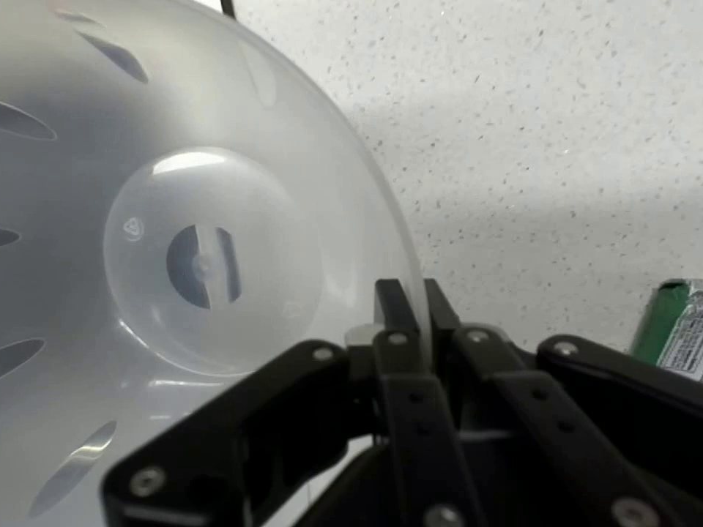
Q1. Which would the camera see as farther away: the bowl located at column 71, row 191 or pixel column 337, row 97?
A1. pixel column 337, row 97

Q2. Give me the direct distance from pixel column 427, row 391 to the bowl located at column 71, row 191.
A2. 0.185 metres

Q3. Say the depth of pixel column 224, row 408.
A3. 0.099 metres

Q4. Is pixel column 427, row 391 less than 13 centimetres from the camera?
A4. yes

